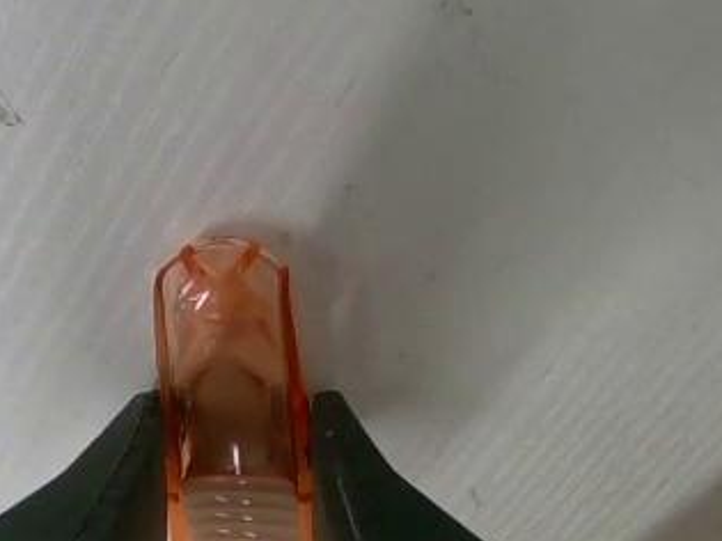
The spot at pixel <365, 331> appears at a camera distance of 14 cm.
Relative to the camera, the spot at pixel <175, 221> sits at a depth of 13 cm.
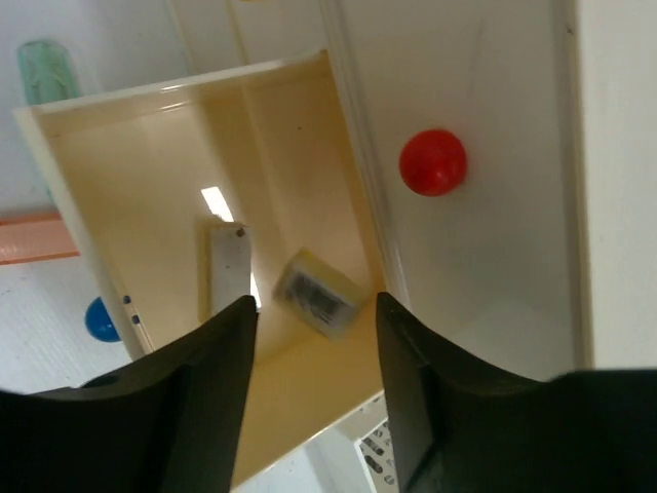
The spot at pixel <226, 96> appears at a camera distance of 19 cm.
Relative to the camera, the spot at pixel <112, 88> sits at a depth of 24 cm.
